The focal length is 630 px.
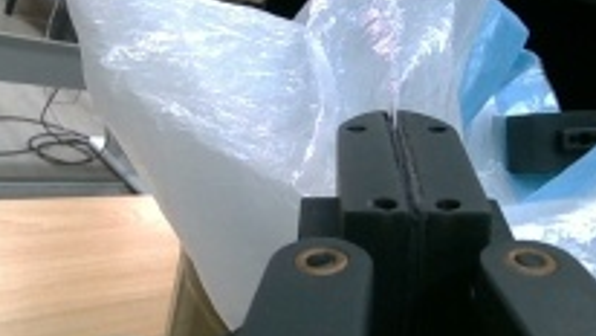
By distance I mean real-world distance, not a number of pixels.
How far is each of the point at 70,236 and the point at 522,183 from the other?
1.359ft

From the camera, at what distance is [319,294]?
70 millimetres

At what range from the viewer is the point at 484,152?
0.238 meters

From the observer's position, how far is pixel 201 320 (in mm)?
208

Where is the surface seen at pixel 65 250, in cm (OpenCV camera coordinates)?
(-18.6, 6.7, 52.2)

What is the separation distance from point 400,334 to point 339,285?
0.022 m

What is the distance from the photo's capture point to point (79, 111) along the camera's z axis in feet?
8.597

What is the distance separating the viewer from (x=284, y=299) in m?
0.069

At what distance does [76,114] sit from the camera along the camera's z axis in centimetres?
259.0

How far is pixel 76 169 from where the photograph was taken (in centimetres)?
214.0

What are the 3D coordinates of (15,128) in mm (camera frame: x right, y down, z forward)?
(-974, -134, 2278)

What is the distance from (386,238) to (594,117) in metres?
0.185

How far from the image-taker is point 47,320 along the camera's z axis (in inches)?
17.12

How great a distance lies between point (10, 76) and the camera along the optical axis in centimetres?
195.4

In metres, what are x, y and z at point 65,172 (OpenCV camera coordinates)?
(-0.741, 0.015, 2.088)
